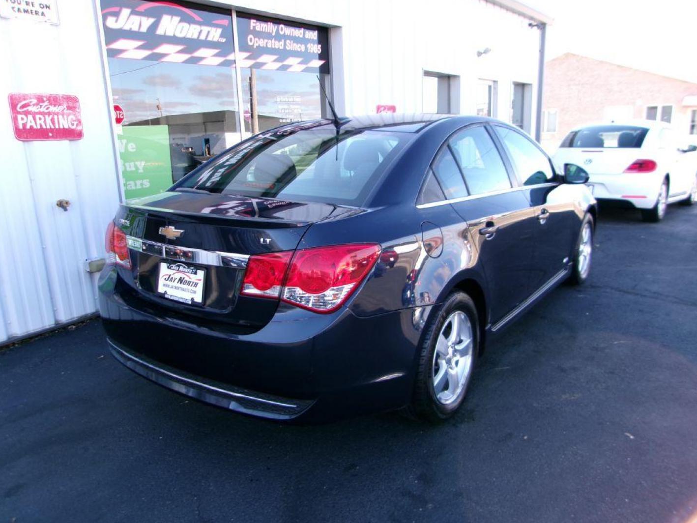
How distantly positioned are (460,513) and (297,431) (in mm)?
1023

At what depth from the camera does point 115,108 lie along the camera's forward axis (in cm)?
493

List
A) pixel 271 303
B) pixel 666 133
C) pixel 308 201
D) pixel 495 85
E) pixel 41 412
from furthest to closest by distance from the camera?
pixel 495 85 > pixel 666 133 > pixel 41 412 > pixel 308 201 > pixel 271 303

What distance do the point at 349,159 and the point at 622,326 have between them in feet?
9.27

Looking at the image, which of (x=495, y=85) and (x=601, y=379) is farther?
(x=495, y=85)

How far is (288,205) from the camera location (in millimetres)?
2529

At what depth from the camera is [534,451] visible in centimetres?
269

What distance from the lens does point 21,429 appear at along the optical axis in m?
3.03

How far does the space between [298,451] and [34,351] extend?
2.53 metres

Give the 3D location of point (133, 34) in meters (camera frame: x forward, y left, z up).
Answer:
(5.06, 2.06, 2.17)

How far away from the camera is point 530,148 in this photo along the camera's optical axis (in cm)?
434

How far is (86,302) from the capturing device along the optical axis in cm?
459

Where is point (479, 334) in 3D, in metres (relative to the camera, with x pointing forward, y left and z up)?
(3.22, -0.80, -0.45)

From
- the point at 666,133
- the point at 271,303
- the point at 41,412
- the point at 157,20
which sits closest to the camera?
the point at 271,303

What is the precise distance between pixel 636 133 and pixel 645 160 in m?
0.68

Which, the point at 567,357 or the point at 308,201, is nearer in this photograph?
the point at 308,201

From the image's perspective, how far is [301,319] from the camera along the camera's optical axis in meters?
2.17

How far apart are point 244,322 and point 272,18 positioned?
17.0ft

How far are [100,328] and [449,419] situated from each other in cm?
309

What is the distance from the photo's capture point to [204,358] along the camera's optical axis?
2348 millimetres

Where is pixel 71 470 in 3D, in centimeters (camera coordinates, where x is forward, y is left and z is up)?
(265, 139, -105)

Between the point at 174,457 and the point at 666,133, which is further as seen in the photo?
the point at 666,133

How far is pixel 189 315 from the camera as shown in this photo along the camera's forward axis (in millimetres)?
2431
